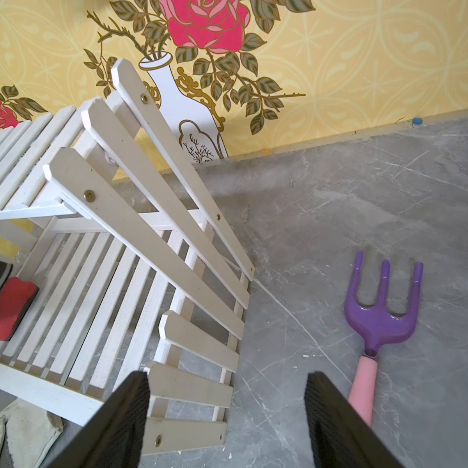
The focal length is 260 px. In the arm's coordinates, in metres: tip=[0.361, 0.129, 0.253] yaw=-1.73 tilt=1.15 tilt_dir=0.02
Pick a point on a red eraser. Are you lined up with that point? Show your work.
Red eraser: pixel (7, 309)
Where the gripper would land, going straight down: (308, 428)
Gap right in the picture ≈ -0.324 m
Gap up in the picture ≈ 0.108 m
Picture right, in the arm's axes = (cos(yaw), sin(yaw)) = (cos(-1.73), sin(-1.73)) = (-0.159, -0.987)
Picture up, in the arm's axes = (-sin(yaw), cos(yaw)) = (0.987, -0.159)
Move = gap right × picture right + gap up × picture up = -0.324 × (-0.159, -0.987) + 0.108 × (0.987, -0.159) = (0.158, 0.303) m
Goal = tip + move = (0.361, 0.129) + (0.158, 0.303) = (0.519, 0.432) m
Length of the move = √(0.158² + 0.303²) = 0.342 m
Lined up (within 0.02 m)? 0.342 ≥ 0.02, so no
